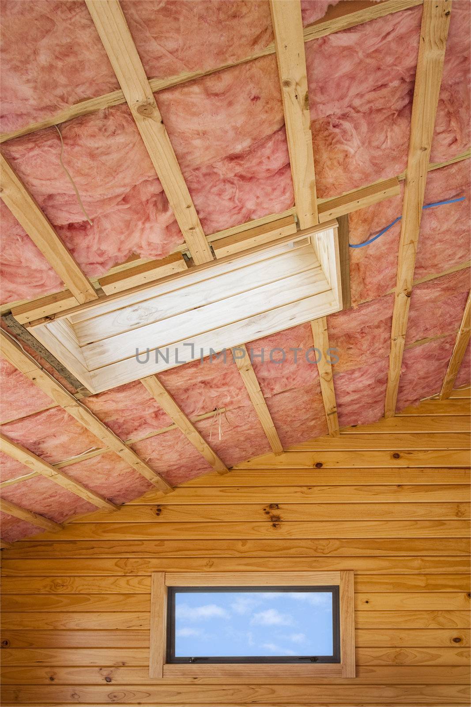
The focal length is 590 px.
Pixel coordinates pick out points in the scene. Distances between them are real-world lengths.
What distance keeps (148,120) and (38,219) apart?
449 mm

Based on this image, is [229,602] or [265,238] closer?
[265,238]

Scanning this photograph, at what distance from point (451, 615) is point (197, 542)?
6.20ft

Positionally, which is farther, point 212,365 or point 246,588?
point 246,588

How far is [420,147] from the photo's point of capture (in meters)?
2.11

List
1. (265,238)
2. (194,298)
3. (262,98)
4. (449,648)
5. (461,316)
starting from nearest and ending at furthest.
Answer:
(262,98), (265,238), (194,298), (461,316), (449,648)

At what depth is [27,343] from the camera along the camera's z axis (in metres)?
2.29

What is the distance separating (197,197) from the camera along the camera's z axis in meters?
2.01

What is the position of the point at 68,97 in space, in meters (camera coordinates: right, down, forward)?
(-0.43, -0.65, 1.52)

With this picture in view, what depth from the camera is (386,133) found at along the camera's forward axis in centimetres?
205

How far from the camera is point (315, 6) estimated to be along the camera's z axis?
154cm

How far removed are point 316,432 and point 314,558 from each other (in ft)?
3.06

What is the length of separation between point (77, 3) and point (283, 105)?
0.66 m

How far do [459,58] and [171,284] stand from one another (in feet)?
4.68

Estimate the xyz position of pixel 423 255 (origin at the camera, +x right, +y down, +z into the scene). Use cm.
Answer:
(89, -46, 283)

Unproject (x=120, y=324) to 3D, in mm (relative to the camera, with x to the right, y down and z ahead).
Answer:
(-551, -140, 2844)

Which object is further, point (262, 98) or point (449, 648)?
point (449, 648)

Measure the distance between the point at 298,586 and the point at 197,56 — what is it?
12.4 feet

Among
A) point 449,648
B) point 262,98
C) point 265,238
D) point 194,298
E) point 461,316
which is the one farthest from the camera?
point 449,648

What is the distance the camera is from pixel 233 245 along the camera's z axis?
87.7 inches

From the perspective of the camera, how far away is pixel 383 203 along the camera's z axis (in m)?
2.40

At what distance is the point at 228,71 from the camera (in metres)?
1.62

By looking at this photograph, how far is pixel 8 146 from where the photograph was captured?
157 cm
